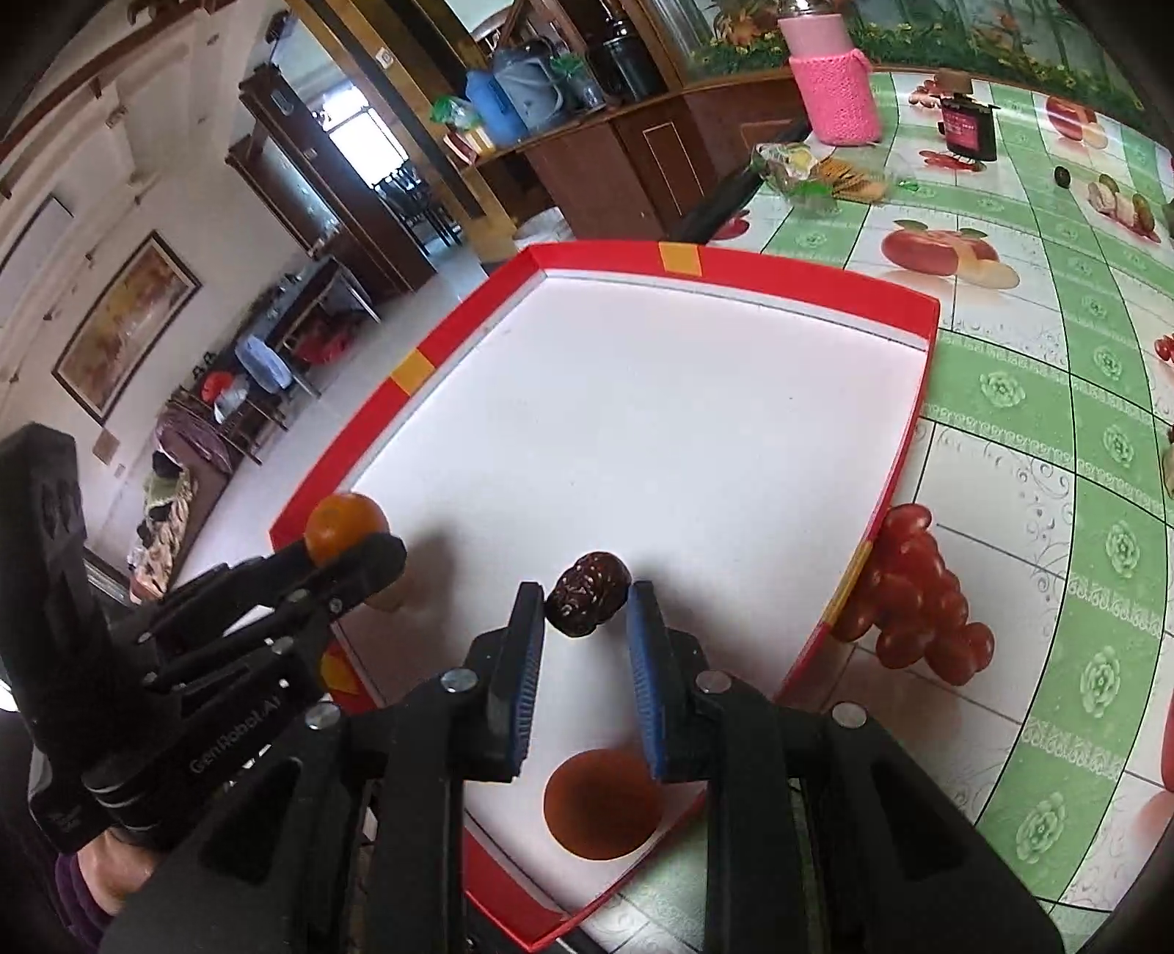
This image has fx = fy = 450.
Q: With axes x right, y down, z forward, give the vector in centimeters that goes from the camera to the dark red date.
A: (0.2, 2.7, 12.0)
